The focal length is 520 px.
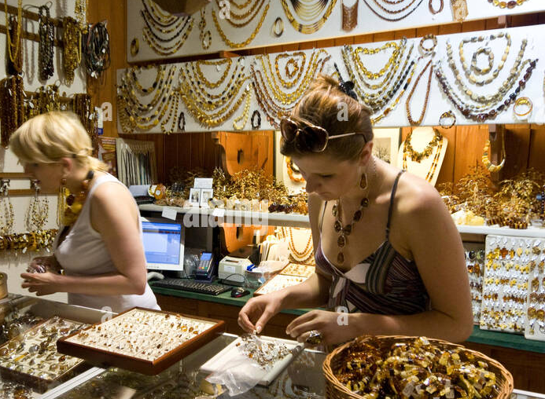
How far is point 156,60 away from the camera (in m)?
4.95

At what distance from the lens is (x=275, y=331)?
3712 millimetres

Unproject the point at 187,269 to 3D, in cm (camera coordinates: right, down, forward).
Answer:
(-72, 59, 430)

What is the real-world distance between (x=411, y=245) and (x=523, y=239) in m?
1.75

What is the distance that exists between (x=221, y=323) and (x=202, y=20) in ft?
10.6

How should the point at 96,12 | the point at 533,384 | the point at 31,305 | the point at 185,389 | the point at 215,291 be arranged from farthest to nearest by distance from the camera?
the point at 96,12, the point at 215,291, the point at 533,384, the point at 31,305, the point at 185,389

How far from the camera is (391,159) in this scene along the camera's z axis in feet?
13.0

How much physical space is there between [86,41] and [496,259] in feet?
11.8

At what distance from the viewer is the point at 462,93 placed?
11.2 feet

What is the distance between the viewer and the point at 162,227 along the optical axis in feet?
14.3

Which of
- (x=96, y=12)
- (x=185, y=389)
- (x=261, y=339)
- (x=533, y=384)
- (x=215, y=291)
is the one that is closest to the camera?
(x=185, y=389)

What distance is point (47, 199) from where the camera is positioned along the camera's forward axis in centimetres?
416

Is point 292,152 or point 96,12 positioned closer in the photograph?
point 292,152

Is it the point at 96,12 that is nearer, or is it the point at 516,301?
the point at 516,301

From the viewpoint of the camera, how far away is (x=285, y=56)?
393 centimetres

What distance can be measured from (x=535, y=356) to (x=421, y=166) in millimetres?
1478

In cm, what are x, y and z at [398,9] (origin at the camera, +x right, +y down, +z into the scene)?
(81, -123, 367)

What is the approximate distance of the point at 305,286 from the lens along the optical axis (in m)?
2.17

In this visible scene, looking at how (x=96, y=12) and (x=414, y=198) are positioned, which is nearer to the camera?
(x=414, y=198)

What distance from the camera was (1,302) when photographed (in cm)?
244

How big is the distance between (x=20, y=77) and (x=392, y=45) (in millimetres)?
2675

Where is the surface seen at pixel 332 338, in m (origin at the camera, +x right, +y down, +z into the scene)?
(0.19, 0.45, 1.66)

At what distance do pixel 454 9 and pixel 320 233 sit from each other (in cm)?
211
